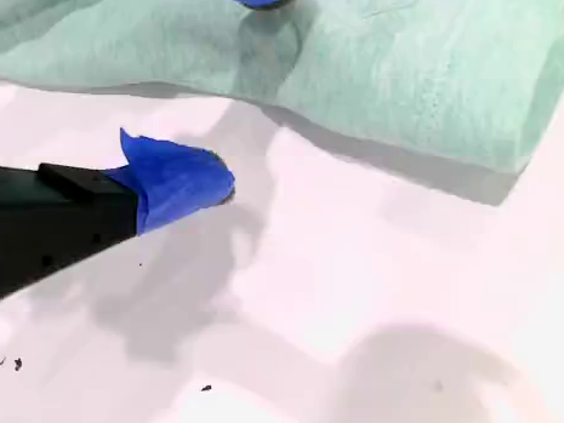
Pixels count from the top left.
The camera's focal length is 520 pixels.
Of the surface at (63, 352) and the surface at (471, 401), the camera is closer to the surface at (471, 401).
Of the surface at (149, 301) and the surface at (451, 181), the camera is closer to the surface at (451, 181).
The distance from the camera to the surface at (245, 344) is 16 centimetres.
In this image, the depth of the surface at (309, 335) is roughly 15 centimetres.
